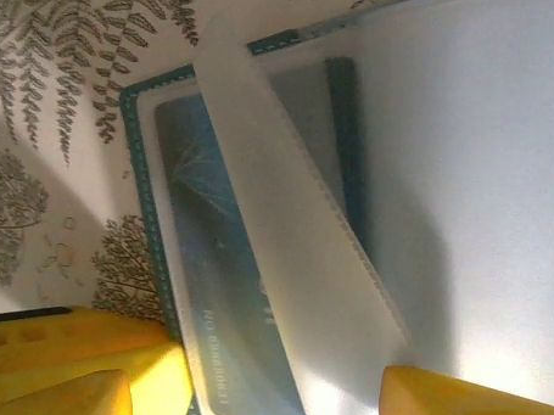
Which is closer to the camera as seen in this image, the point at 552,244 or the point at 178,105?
the point at 552,244

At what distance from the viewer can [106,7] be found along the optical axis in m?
0.137

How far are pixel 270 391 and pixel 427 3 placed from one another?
9.7 centimetres

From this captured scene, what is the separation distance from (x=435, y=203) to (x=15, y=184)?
154mm

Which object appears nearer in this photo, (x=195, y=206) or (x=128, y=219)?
(x=195, y=206)

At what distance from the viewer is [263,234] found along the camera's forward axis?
0.111 metres

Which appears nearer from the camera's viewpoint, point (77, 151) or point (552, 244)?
point (552, 244)

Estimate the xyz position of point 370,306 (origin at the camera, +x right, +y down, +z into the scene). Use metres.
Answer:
(0.020, 0.021, 0.104)

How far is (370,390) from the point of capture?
10.6cm

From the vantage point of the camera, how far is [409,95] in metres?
0.095

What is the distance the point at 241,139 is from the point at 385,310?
0.049 meters

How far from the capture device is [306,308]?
109 millimetres

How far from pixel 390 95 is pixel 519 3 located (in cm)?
2.6

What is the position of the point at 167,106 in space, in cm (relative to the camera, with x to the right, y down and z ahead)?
(-2.8, -2.6, 12.0)

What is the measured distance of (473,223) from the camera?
0.094m

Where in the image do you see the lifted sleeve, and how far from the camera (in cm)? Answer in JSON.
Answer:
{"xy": [296, 237], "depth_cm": 10.7}

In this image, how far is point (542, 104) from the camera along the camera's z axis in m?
0.085

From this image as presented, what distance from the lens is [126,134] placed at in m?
0.138
